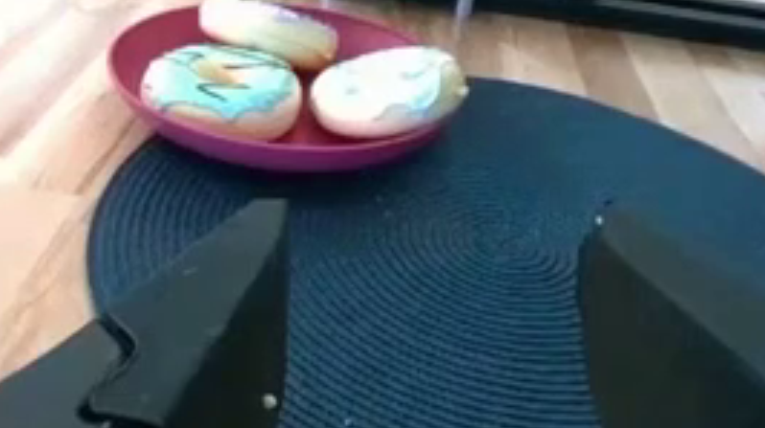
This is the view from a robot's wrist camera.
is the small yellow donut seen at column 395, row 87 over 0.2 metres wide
No.

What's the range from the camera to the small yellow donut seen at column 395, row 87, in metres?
That's 0.499 metres.

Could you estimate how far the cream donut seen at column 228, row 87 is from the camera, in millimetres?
Depth: 495 millimetres.

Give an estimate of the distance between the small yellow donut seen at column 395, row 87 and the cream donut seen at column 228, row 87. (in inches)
Just about 3.5 inches.

